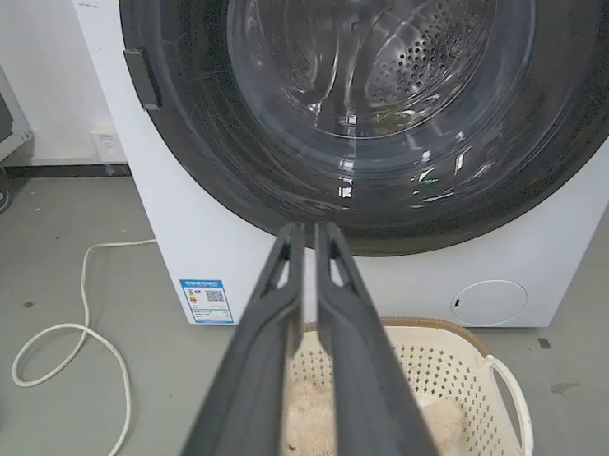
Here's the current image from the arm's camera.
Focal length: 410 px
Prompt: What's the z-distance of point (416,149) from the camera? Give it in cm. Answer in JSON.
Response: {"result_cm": 48.3}

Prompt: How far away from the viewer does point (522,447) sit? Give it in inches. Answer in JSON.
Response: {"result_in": 15.6}

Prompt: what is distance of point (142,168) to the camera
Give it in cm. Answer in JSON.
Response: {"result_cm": 50.4}

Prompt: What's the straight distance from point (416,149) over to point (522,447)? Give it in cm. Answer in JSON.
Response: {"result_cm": 33.8}

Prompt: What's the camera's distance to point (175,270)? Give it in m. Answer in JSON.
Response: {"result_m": 0.617}

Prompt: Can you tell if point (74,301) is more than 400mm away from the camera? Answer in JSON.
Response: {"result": true}

